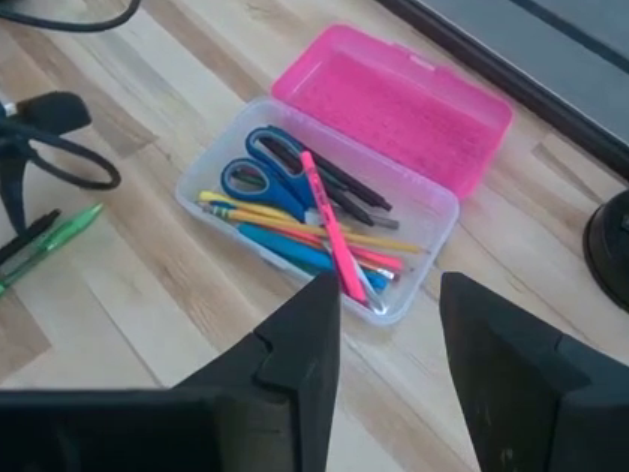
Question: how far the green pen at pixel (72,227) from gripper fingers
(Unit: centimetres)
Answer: About 38.9 centimetres

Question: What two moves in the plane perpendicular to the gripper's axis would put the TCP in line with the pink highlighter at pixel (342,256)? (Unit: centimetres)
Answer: 1.4 centimetres to the left and 12.1 centimetres down

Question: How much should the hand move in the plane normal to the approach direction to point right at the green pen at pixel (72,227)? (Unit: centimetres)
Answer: 24.4 centimetres to the left and 10.5 centimetres down

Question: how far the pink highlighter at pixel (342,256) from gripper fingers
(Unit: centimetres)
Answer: About 28.7 centimetres

